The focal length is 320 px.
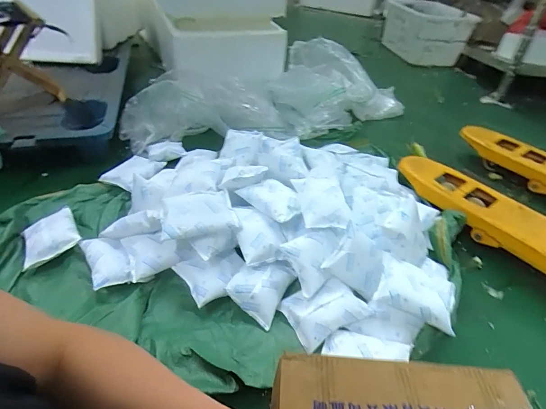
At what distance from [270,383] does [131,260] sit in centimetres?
37.8

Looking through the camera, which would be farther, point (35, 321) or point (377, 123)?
point (377, 123)

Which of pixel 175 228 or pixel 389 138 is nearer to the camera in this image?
pixel 175 228

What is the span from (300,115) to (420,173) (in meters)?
0.48

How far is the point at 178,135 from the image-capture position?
1155 mm

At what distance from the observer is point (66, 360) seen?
27.4 centimetres

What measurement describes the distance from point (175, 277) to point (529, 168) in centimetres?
115.1

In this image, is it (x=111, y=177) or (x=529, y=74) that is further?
(x=529, y=74)

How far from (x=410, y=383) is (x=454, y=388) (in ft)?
0.18

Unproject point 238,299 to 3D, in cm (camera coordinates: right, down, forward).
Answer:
(-6.7, 18.7, 63.3)

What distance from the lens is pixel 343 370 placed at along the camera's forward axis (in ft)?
1.30

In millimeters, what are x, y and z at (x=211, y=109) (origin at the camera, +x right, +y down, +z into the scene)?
(-199, -306, 1033)

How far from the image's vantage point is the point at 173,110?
1098 millimetres

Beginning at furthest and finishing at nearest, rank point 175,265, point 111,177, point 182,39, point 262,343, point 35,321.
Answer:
point 182,39
point 111,177
point 175,265
point 262,343
point 35,321

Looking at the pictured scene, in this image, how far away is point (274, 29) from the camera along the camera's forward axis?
1160mm

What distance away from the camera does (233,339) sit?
1.987 feet

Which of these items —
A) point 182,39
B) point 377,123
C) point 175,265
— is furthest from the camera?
point 377,123

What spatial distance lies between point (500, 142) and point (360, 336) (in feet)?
3.17

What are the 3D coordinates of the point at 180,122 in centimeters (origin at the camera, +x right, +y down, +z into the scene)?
(-32.5, -28.7, 112.8)

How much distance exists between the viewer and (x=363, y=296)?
685mm

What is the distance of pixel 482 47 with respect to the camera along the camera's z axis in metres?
2.11

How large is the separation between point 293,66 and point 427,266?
952mm

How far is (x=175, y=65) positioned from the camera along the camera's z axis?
112.0cm
